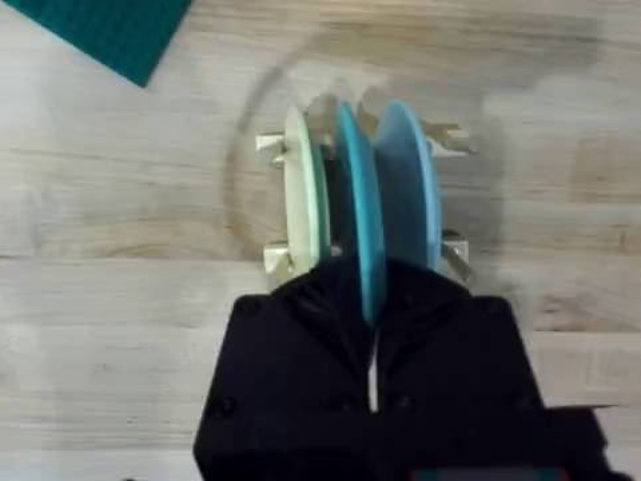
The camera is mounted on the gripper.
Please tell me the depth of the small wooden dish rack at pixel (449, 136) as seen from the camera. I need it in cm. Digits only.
28.1
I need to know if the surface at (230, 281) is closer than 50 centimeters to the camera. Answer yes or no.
Yes.
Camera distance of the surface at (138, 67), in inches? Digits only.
11.5
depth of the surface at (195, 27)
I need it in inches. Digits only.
11.3
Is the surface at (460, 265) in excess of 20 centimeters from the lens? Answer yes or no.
Yes.
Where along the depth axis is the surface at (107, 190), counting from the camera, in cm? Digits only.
31.0
